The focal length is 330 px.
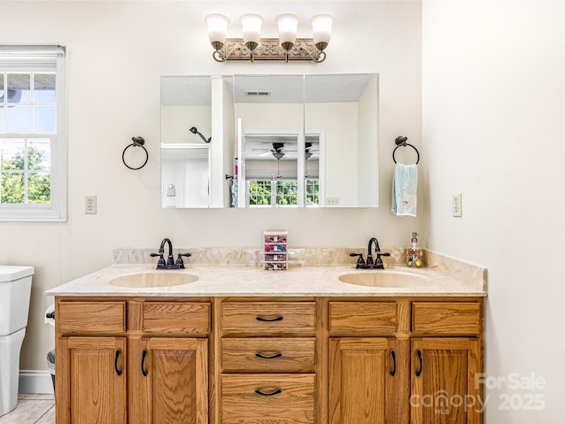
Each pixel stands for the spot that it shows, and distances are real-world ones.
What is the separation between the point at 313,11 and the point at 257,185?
1.14 m

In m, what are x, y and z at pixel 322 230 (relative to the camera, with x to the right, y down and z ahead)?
(0.25, 0.12, 2.07)

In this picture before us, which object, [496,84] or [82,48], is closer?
[496,84]

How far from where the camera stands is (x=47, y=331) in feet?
6.85

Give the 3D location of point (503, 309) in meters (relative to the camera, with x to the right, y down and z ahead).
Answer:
(0.87, 0.38, 1.30)

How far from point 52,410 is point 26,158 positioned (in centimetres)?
155

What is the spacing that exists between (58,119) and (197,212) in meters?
1.05

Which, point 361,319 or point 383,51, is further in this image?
point 383,51

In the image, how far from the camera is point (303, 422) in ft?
4.72

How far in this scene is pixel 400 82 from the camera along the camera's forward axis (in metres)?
2.04

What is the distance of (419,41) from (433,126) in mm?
580

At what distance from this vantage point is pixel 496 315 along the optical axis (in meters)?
1.35

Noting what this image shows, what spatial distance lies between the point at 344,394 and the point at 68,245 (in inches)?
72.0

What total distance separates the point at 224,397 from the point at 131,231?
1.16 metres

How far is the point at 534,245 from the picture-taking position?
1131mm

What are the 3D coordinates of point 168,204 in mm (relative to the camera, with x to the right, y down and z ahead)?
(-688, -43, 2004)

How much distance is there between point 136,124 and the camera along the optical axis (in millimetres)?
2061

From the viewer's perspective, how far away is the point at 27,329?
82.1 inches

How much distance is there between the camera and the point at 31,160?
2145 millimetres

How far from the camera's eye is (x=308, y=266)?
201 centimetres
